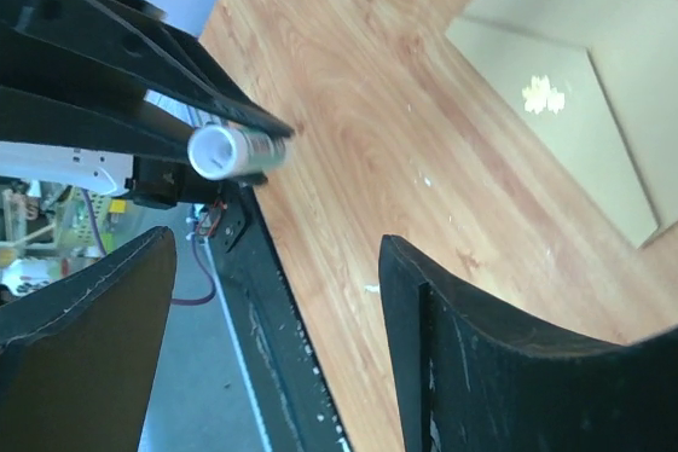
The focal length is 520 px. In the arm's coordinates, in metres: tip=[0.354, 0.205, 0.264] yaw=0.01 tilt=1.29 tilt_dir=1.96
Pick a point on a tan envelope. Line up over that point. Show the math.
Tan envelope: pixel (654, 100)
Where the gripper would land: (629, 268)
Offset right in the image ≈ 0.028 m
Offset up in the image ≈ 0.094 m
Image right, in the arm's axes = (cos(yaw), sin(yaw)) = (cos(0.01), sin(0.01)) = (1.000, 0.010)
Image up, in the arm's axes = (-sin(yaw), cos(yaw)) = (-0.010, 1.000)
Move = offset right × image right + offset up × image up = 0.028 × (1.000, 0.010) + 0.094 × (-0.010, 1.000) = (0.027, 0.094) m
New position = tip + move = (0.354, 0.205) + (0.027, 0.094) = (0.381, 0.299) m
Distance to move = √(0.027² + 0.094²) = 0.098 m
Lined up already (within 0.02 m)? 0.098 ≥ 0.02, so no
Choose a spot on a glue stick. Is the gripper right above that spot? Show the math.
Glue stick: pixel (231, 151)
Where the gripper would land: (629, 268)
Offset right in the image ≈ -0.037 m
Offset up in the image ≈ 0.036 m
Image right, in the arm's axes = (cos(yaw), sin(yaw)) = (cos(0.01), sin(0.01)) = (1.000, 0.010)
Image up, in the arm's axes = (-sin(yaw), cos(yaw)) = (-0.010, 1.000)
Move = offset right × image right + offset up × image up = -0.037 × (1.000, 0.010) + 0.036 × (-0.010, 1.000) = (-0.037, 0.036) m
New position = tip + move = (0.354, 0.205) + (-0.037, 0.036) = (0.317, 0.241) m
Distance to move = √((-0.037)² + 0.036²) = 0.052 m
Lined up (within 0.02 m)? 0.052 ≥ 0.02, so no
